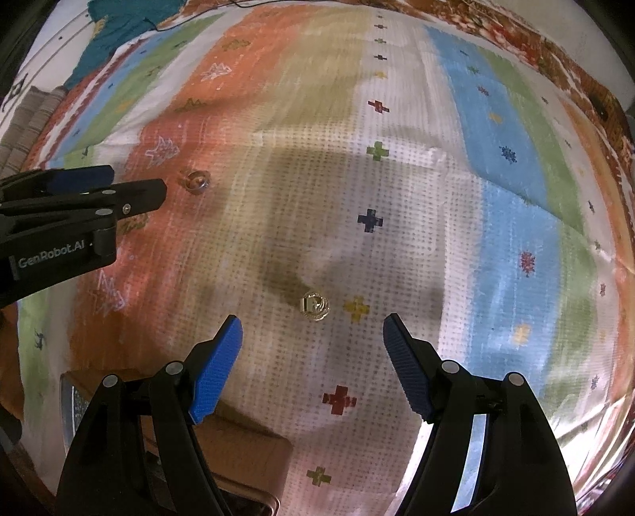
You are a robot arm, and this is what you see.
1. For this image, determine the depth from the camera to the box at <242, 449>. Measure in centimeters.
11.2 centimeters.
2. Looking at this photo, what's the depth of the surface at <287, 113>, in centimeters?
17.9 centimeters.
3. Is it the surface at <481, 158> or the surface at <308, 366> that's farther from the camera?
The surface at <481, 158>.
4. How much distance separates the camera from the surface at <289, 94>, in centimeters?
18.7 centimeters.
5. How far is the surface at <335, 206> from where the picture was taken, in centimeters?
15.7 centimeters.
